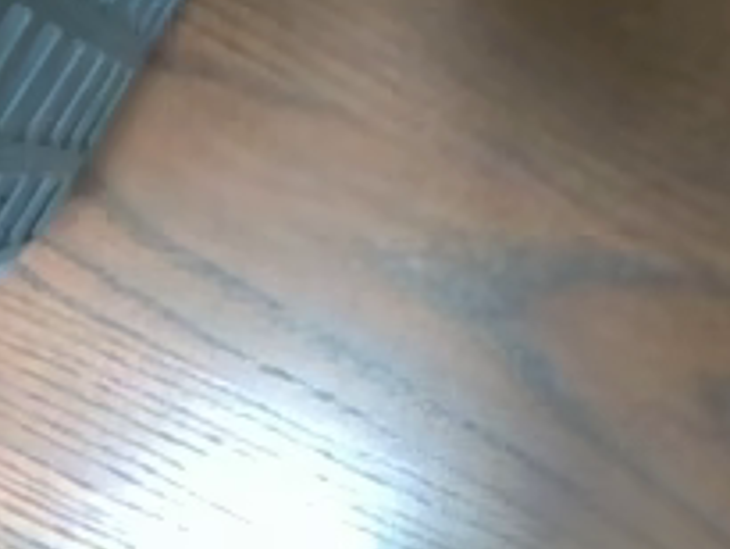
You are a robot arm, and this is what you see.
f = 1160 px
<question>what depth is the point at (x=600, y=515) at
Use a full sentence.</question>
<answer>The point at (x=600, y=515) is at a depth of 38.1 centimetres.</answer>
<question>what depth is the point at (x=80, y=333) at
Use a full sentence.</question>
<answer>The point at (x=80, y=333) is at a depth of 39.0 centimetres.</answer>
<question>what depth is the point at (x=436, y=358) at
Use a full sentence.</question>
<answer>The point at (x=436, y=358) is at a depth of 38.3 centimetres.</answer>
